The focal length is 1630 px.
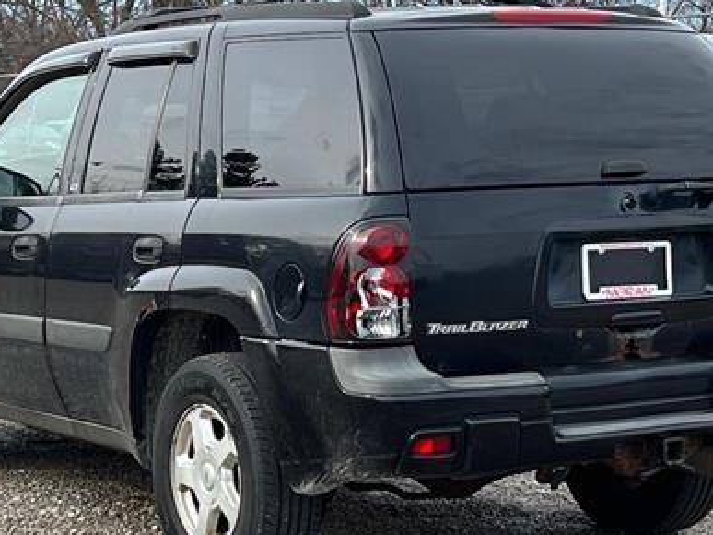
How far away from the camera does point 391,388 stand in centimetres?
445

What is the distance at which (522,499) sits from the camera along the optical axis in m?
6.46

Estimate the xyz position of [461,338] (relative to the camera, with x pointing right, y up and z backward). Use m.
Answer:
(0.29, -0.20, -4.56)

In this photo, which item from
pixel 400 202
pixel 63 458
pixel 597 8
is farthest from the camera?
pixel 63 458

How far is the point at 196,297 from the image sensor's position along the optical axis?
5032 mm

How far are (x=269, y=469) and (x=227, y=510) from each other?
32 cm

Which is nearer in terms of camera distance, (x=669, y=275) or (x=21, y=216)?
(x=669, y=275)

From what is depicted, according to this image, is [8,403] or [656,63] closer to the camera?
[656,63]

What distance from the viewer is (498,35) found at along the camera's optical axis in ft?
16.3

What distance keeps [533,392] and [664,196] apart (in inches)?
30.4

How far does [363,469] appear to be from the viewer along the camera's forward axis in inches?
179

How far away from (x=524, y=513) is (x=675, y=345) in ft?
5.14

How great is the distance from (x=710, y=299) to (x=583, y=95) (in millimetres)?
723

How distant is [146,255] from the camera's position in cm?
533

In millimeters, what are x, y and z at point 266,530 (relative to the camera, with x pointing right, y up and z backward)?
(-269, -781, -4821)

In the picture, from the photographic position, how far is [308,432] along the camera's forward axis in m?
4.65

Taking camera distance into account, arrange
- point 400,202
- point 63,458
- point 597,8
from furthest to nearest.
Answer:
point 63,458 → point 597,8 → point 400,202

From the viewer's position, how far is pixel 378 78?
476 cm

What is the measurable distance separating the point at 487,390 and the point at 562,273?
0.44m

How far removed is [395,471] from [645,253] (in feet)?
3.31

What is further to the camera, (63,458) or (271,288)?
(63,458)

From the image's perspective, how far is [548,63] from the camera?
16.2 feet

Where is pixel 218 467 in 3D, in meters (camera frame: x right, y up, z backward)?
(-0.43, -0.62, -5.02)
